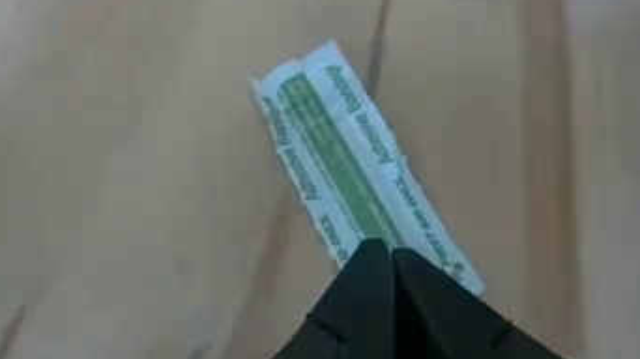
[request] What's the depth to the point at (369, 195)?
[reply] Depth: 11.3 cm.
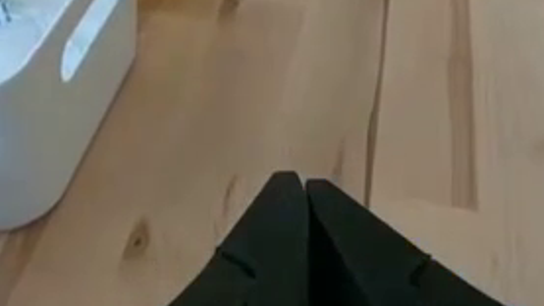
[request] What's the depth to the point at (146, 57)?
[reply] Depth: 30.2 cm.
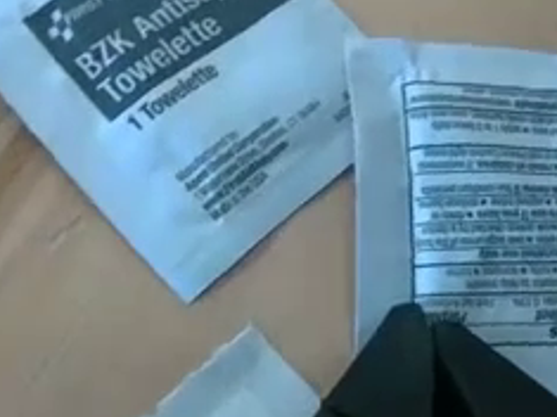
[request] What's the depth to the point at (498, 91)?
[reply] Depth: 11.8 cm.
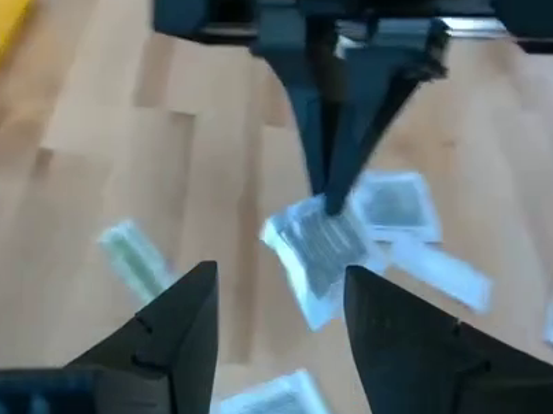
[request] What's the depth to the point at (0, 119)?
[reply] Depth: 25.3 cm.
